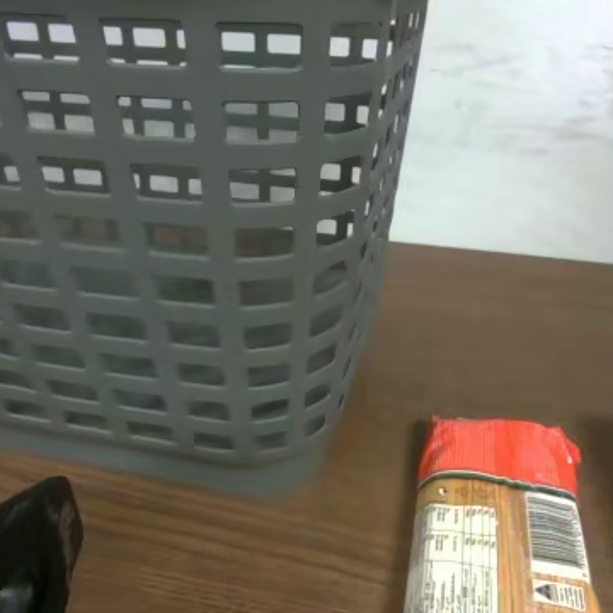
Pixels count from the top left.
gripper approach distance the orange-red packet seen at x=503, y=509 - 13 cm
fingertip-to-orange-red packet seen at x=503, y=509 lateral offset - right by 7 cm
wrist image vertical delta from the tool axis to the orange-red packet seen at x=503, y=509 - down by 13 cm
